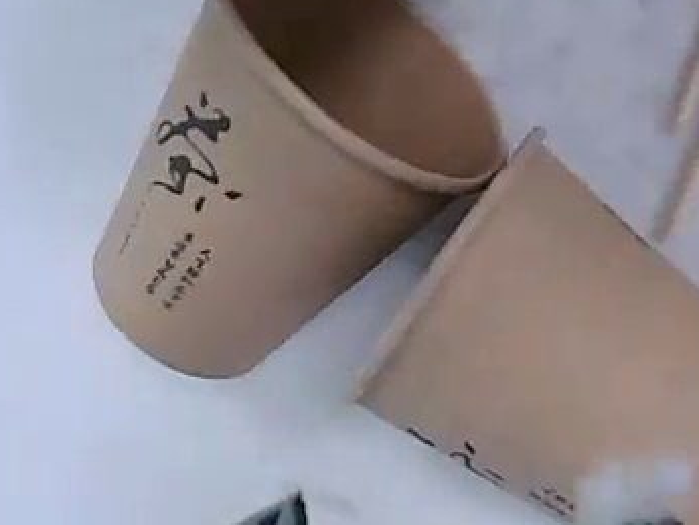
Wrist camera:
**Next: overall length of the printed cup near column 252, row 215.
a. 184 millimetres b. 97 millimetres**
b. 97 millimetres

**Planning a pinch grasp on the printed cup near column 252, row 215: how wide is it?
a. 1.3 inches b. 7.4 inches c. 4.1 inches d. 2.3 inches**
d. 2.3 inches

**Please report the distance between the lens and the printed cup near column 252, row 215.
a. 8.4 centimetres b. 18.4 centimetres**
b. 18.4 centimetres

